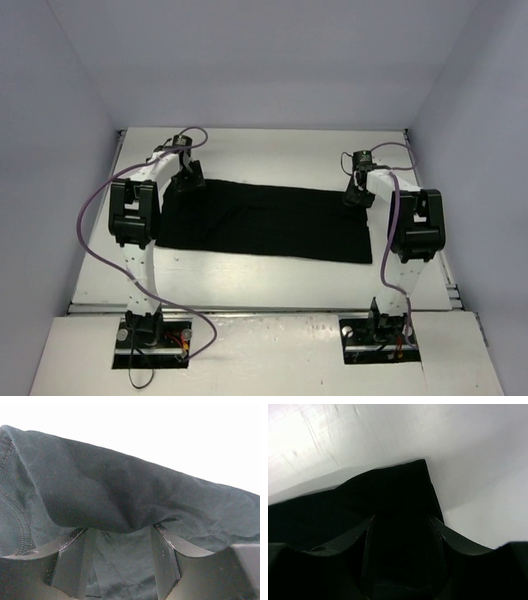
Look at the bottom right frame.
**Question:** Fingertips: closer than 5 centimeters to the t-shirt @ (394, 487)? Reply YES or NO.
**Answer:** YES

